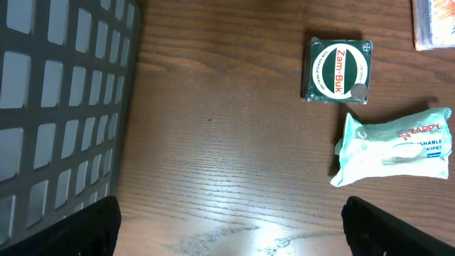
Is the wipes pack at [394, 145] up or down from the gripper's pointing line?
It's down.
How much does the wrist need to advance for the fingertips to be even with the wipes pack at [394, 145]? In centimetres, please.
12.3 cm.
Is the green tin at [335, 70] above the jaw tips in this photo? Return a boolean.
True.
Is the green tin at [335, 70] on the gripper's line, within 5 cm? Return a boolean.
false
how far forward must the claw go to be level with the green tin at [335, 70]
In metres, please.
0.164 m forward.
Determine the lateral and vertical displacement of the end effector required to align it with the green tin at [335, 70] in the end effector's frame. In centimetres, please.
You'd move 10.8 cm right and 2.2 cm up.
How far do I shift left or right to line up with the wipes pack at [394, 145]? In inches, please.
For the wipes pack at [394, 145]: 6.4 in right.
